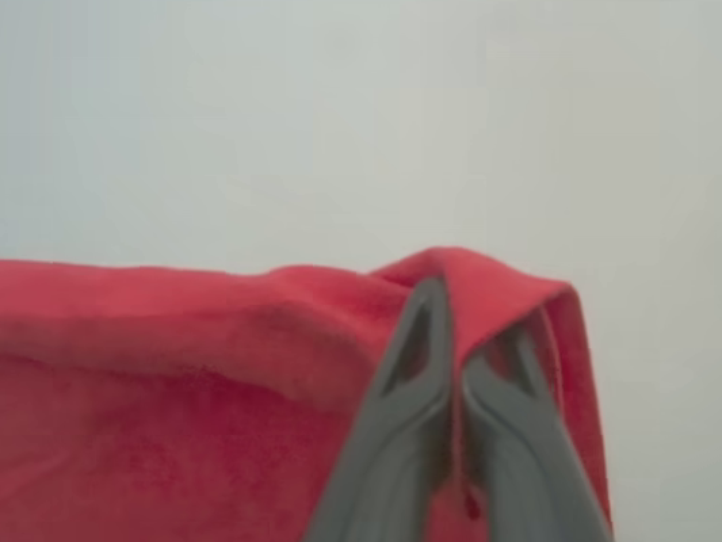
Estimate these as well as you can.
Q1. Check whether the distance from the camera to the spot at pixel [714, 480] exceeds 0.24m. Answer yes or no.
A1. Yes

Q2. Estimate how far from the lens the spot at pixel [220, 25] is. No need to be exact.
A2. 67cm

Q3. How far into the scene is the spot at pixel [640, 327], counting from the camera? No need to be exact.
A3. 57cm

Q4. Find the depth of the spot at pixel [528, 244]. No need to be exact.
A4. 60cm

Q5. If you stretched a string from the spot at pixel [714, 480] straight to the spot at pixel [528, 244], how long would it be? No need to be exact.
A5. 27cm

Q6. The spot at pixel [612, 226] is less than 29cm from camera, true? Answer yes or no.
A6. No

